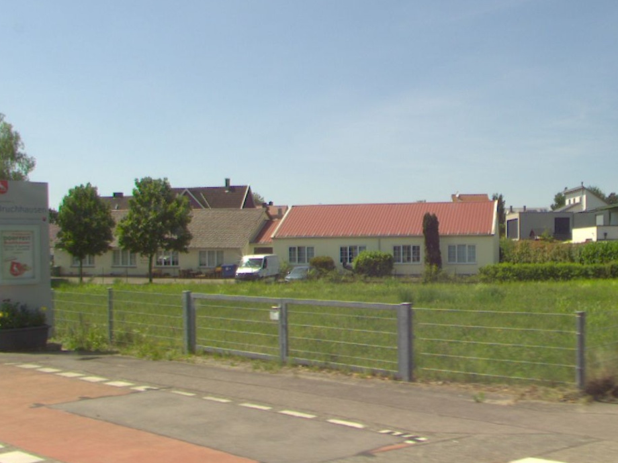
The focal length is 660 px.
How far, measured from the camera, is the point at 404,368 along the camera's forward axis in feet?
29.7

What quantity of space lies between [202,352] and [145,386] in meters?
3.20

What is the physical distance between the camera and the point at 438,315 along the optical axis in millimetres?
23511

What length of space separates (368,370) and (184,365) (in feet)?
11.0

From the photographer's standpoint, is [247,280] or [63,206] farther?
[63,206]

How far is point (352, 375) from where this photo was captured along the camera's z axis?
9.69m

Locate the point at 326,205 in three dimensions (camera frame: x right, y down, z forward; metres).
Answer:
(1.99, -2.50, 66.98)

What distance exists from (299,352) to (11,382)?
4.11m

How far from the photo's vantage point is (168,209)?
5368cm

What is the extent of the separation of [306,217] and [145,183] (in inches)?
652

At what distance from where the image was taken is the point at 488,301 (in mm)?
27030

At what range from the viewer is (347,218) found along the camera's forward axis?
210 feet

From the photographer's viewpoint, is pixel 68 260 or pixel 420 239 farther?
pixel 68 260

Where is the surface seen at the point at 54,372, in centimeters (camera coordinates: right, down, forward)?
(-380, 208, 1055)

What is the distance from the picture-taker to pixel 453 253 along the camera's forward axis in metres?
57.9

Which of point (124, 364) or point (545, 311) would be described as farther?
point (545, 311)

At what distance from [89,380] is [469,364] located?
17.7ft

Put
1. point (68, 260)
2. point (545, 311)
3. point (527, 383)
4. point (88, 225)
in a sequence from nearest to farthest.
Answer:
1. point (527, 383)
2. point (545, 311)
3. point (88, 225)
4. point (68, 260)

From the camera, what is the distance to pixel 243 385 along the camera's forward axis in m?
9.09

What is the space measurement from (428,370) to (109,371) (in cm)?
504

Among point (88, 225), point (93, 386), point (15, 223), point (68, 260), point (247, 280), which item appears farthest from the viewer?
point (68, 260)

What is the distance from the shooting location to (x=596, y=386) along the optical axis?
7.60 m

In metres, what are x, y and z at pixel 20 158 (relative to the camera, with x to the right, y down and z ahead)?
(-23.14, -5.61, 57.93)
